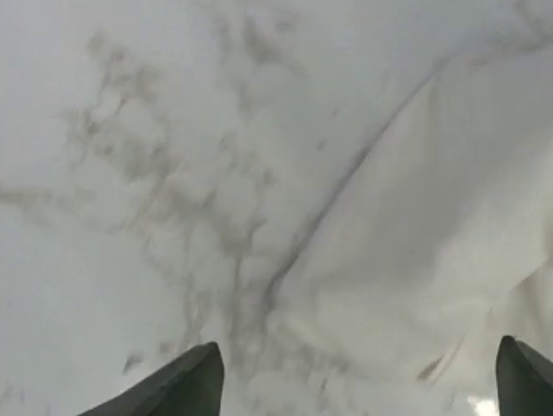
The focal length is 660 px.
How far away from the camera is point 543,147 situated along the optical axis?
329 millimetres

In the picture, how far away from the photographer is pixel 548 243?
0.358 m

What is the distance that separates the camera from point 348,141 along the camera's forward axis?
41.8cm

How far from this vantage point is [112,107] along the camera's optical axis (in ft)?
1.337

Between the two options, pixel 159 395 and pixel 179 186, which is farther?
pixel 179 186

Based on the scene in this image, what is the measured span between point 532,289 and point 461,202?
7.4 centimetres

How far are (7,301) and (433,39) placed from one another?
306 millimetres

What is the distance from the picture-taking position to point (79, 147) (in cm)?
40.3

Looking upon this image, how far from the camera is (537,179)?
1.091ft

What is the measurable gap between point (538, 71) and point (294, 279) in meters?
0.213

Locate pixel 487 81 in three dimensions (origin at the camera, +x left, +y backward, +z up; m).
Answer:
(-0.139, -0.429, 0.084)

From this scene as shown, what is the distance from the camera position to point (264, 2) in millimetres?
424

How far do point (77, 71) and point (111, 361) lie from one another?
171mm

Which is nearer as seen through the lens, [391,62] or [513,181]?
[513,181]

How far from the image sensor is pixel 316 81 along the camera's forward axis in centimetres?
42.0

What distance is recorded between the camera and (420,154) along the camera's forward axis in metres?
0.419

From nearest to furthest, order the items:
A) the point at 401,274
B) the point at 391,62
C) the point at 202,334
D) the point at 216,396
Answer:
the point at 216,396 < the point at 401,274 < the point at 202,334 < the point at 391,62

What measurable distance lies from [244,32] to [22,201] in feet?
0.540

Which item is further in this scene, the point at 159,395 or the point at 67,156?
the point at 67,156

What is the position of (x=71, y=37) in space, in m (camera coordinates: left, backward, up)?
(0.118, -0.410, 0.098)

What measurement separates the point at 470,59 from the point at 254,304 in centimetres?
21.4

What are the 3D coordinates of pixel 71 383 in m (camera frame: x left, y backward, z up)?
(0.117, -0.386, -0.101)

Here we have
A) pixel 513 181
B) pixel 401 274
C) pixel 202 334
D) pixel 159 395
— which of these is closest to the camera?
pixel 159 395
